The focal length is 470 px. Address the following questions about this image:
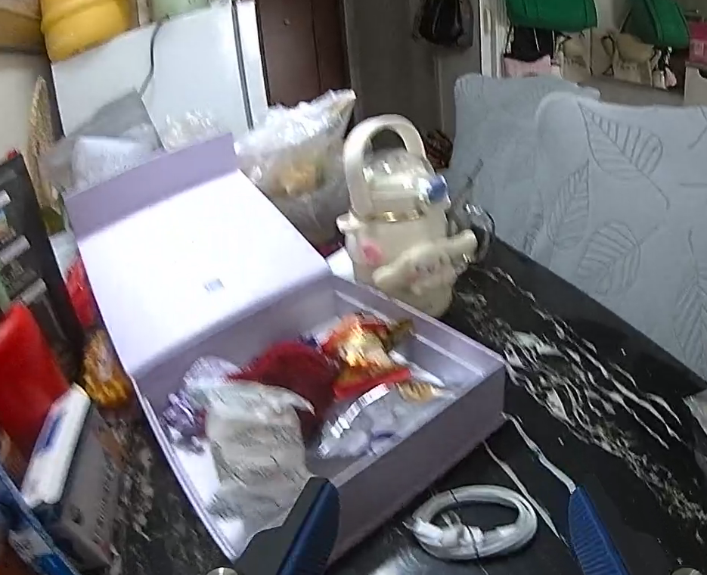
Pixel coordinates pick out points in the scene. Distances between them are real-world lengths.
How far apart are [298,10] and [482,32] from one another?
7.487 ft

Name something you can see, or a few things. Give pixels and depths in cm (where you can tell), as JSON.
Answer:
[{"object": "lilac box", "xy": [369, 483], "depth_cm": 25.3}, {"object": "coiled white cable", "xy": [476, 524]}]

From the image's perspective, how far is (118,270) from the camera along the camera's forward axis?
0.45 m

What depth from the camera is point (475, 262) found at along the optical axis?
22.11 inches

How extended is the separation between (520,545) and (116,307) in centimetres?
40.5

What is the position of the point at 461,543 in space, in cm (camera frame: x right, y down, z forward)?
(5.8, 14.7, 23.3)

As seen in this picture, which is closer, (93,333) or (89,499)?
(89,499)

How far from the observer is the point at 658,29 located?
1.71 metres

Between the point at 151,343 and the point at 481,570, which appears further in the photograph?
the point at 151,343

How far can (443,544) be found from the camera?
235 mm

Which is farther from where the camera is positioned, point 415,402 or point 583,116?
point 583,116

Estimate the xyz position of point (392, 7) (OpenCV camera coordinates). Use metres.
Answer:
(0.163, -2.010, 2.892)

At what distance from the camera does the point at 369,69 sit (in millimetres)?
3464

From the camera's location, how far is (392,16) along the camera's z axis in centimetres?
291.9

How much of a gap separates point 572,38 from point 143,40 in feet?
5.91

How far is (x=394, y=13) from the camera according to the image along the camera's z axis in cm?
288.9

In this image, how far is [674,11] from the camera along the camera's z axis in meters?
1.72

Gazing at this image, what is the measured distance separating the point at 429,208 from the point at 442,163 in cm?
223.0
